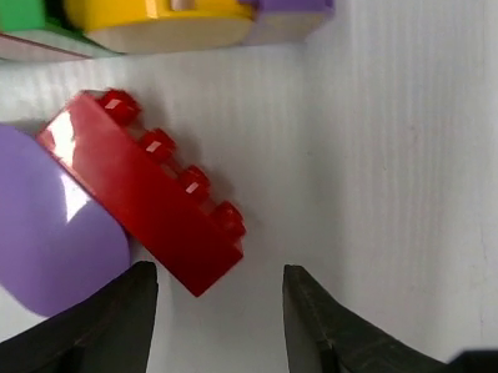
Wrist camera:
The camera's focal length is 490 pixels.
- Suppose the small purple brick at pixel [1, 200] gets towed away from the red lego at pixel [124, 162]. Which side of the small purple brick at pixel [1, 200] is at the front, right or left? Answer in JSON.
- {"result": "left"}
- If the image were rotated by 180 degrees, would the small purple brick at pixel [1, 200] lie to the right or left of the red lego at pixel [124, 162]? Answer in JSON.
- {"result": "right"}
